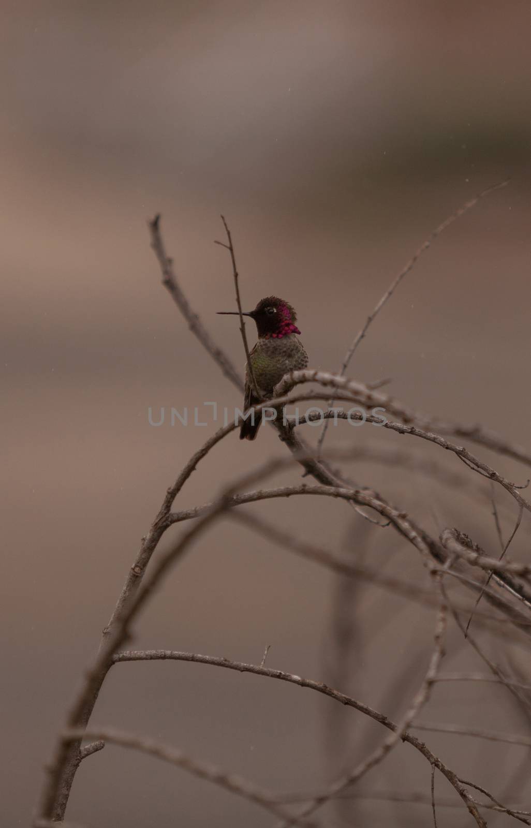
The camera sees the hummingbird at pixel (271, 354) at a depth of 29 in.
